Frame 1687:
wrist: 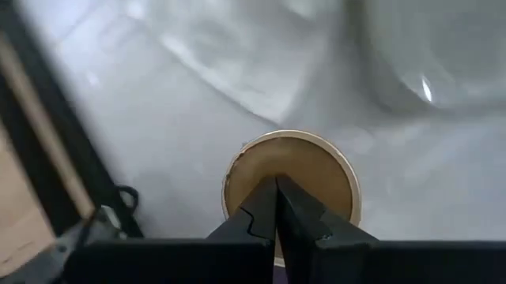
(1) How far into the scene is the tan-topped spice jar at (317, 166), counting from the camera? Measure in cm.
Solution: ~10.4cm
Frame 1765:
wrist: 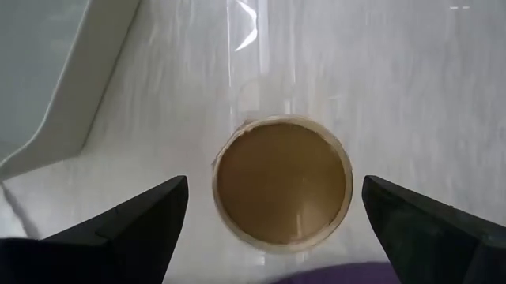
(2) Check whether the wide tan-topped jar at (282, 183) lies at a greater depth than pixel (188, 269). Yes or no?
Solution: No
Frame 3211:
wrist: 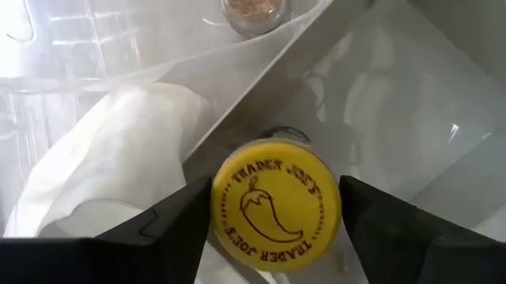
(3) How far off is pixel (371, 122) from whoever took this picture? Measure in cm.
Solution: ~19.5cm
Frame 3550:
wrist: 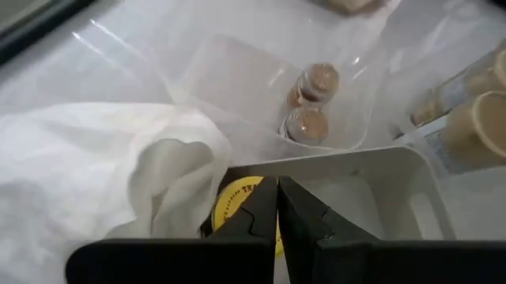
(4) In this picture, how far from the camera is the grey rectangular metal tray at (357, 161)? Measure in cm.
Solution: ~23.7cm
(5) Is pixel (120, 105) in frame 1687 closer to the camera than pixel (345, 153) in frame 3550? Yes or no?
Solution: No
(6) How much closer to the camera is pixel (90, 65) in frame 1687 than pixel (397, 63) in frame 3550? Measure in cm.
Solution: 10.4cm
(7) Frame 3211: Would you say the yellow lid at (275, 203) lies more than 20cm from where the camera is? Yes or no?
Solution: No
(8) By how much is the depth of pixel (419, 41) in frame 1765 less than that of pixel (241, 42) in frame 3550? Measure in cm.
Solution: 10.3cm
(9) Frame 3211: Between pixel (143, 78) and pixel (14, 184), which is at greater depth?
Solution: Pixel (14, 184)
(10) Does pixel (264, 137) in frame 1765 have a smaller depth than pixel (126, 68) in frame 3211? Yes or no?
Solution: Yes
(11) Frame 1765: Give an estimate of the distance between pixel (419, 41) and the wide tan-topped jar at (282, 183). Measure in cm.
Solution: ~20.6cm
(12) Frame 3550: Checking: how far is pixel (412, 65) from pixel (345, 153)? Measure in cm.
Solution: ~24.8cm
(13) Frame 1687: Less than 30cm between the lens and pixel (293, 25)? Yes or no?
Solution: Yes
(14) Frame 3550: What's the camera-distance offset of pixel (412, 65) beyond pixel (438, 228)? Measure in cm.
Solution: ~15.4cm
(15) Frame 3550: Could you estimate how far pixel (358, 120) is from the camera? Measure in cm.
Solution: ~31.8cm
